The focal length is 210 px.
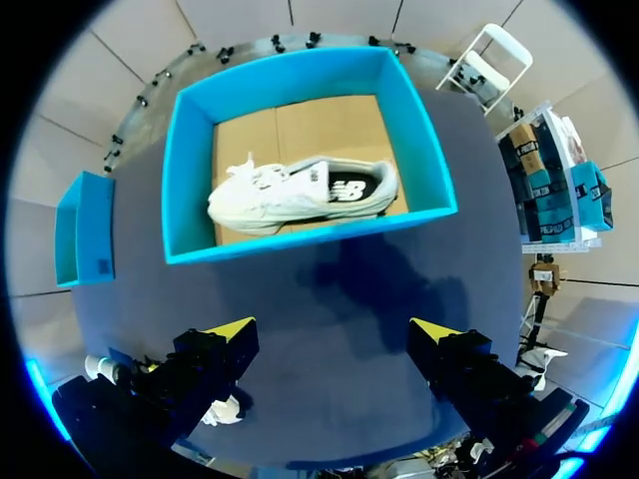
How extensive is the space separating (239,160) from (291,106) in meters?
0.152

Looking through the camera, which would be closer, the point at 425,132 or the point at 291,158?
the point at 425,132

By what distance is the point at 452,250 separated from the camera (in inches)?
14.17

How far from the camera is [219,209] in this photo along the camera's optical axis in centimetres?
28.5

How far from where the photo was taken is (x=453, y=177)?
0.364m

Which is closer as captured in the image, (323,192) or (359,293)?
(323,192)

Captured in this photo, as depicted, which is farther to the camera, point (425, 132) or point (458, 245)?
point (458, 245)

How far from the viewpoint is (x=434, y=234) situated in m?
0.360

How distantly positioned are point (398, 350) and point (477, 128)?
0.547 metres

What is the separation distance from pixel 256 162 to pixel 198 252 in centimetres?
21.7

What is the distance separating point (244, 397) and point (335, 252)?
0.378 meters

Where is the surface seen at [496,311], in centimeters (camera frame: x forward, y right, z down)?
(36.0, 37.7, 15.3)

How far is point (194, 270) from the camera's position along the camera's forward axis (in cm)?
34.7

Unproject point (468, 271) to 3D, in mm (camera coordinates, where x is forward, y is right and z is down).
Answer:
(360, 273, 53)

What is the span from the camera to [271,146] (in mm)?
352

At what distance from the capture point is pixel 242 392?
1.120 ft

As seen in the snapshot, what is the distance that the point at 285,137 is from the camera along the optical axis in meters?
0.353

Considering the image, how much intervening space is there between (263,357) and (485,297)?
477mm

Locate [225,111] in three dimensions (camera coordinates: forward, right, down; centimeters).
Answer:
(31.7, -21.7, -26.9)

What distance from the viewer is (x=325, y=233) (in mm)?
215

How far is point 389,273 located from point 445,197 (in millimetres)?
172
